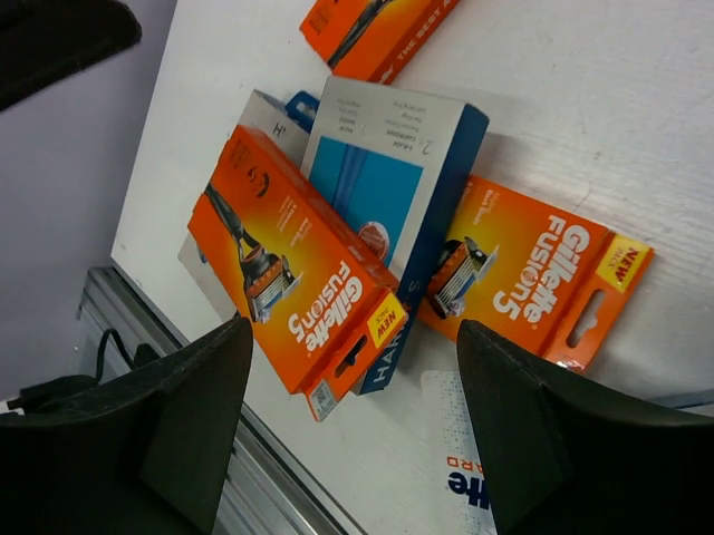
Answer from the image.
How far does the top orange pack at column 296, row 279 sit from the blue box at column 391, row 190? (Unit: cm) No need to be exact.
8 cm
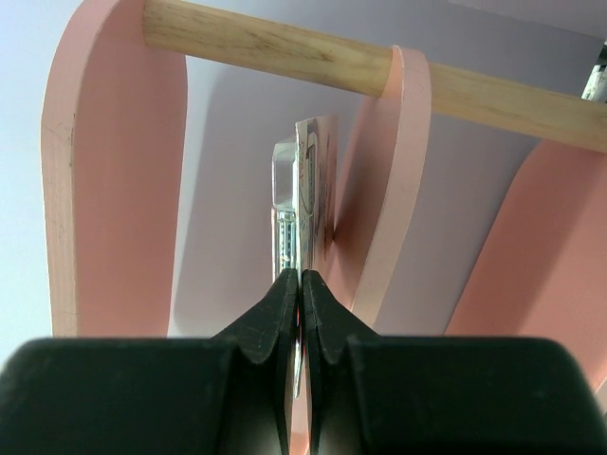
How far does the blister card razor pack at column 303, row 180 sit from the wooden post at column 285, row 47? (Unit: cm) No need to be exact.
12 cm
